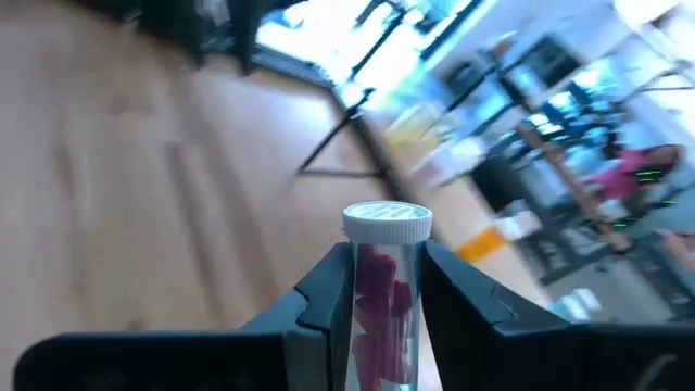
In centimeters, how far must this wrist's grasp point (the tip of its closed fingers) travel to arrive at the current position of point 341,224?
44.0

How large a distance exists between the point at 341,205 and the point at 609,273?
4.24 meters

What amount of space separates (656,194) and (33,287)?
3.65 metres

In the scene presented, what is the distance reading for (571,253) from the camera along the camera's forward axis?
2.92m

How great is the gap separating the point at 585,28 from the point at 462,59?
145.0 centimetres

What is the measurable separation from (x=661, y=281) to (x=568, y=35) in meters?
2.98

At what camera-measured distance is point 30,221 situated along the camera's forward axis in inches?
11.03

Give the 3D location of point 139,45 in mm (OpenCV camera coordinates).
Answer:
(-302, -211, 490)

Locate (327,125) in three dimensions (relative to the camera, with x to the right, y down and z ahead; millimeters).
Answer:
(-54, -140, 710)

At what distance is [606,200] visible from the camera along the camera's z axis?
109.75 inches

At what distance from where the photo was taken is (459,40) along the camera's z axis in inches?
180.66

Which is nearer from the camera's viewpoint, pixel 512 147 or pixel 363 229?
pixel 363 229

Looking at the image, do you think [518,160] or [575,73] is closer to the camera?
[575,73]

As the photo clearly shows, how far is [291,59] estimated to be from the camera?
0.74 metres

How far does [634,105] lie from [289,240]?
14.072 feet

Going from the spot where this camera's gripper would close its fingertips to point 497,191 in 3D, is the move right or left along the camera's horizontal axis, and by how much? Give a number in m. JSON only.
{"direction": "right", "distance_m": 1.137}

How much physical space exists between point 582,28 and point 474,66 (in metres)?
1.29

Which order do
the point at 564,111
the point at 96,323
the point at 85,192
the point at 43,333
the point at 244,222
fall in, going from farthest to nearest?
the point at 564,111, the point at 244,222, the point at 85,192, the point at 96,323, the point at 43,333

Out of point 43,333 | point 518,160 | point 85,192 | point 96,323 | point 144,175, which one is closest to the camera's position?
point 43,333

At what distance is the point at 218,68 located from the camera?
0.58 meters

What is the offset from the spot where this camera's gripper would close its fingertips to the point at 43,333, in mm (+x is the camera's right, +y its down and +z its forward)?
(-229, 79, 136)

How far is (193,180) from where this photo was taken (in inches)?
16.21

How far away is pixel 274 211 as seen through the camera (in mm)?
470

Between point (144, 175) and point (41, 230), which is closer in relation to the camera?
point (41, 230)

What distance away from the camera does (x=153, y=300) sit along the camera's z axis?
30.5 cm

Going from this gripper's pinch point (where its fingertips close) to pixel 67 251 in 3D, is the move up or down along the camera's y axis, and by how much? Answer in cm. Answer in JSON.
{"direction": "down", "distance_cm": 2.8}

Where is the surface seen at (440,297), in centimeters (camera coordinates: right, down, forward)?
(2.0, 2.4, 8.1)
